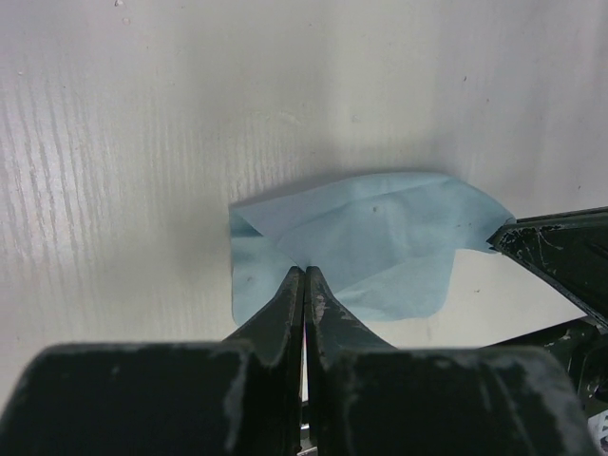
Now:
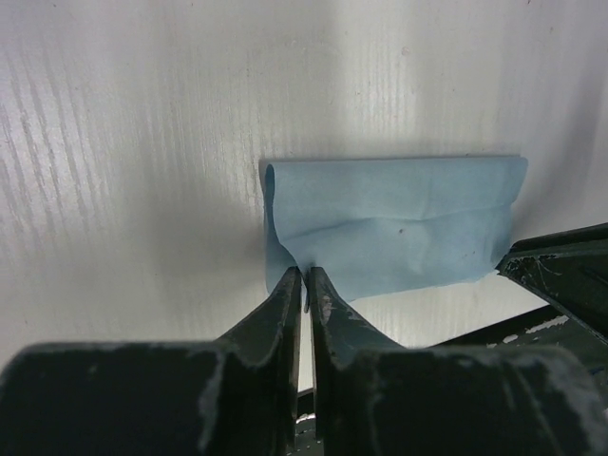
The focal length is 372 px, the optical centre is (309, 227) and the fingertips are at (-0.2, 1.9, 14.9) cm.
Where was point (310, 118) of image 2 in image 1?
[271, 172]
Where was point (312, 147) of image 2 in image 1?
[273, 192]
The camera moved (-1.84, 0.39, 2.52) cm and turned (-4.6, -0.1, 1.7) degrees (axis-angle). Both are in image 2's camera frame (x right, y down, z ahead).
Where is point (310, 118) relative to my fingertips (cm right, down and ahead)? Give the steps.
Same point in image 1: (271, 172)
Lens distortion: small
Corrected for the turn = (271, 172) rotated by (4.6, 0.1, -1.7) degrees = (269, 142)
Shift in x = 269 - 310 = -41 px
Pixels from centre = 269 - 309 = -40 px
Depth = (focal length * move right - pixels from centre * move ahead) / shift = (372 * (-1.84) - (-40) * 2.52) / (-41) = (-684.48 - (-100.8)) / (-41) = -583.68 / (-41) = 14.2 cm
Right of the camera = (x - centre x) * depth / focal length = (310 - 309) * 14.2 / 372 = 0.0 cm
Down from the camera = (y - centre y) * depth / focal length = (118 - 227) * 14.2 / 372 = -4.2 cm
From the fingertips = (right, down, depth) - fingertips = (0.0, -4.2, 14.2) - (-0.2, 1.9, 14.9) = (0.2, -6.1, -0.7) cm
Between the fingers? no
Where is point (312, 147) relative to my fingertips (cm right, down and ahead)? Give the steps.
Same point in image 1: (273, 192)
Lens distortion: small
Corrected for the turn = (273, 192) rotated by (4.6, 0.1, -1.7) degrees = (272, 163)
Shift in x = 272 - 312 = -40 px
Pixels from centre = 272 - 309 = -37 px
Depth = (focal length * move right - pixels from centre * move ahead) / shift = (372 * (-1.84) - (-37) * 2.52) / (-40) = (-684.48 - (-93.24)) / (-40) = -591.24 / (-40) = 14.8 cm
Right of the camera = (x - centre x) * depth / focal length = (312 - 309) * 14.8 / 372 = 0.1 cm
Down from the camera = (y - centre y) * depth / focal length = (147 - 227) * 14.8 / 372 = -3.2 cm
From the fingertips = (right, down, depth) - fingertips = (0.1, -3.2, 14.8) - (-0.2, 1.9, 14.9) = (0.3, -5.1, -0.1) cm
Between the fingers? no
